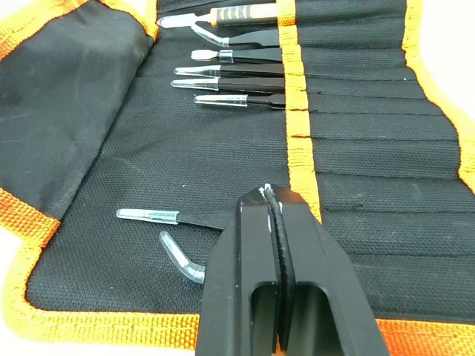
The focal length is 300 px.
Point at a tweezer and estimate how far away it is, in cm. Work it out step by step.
Position in the image: (241, 84)
Edge pixels: (172, 85), (284, 85)
Apparent size = 284 - 172 = 112 px
True size ≈ 5.8 cm
Depth = focal length * true size / apparent size = 300 * 5.8 / 112 = 15.5 cm
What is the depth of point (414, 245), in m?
0.096
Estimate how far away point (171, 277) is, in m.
0.096
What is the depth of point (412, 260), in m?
0.093
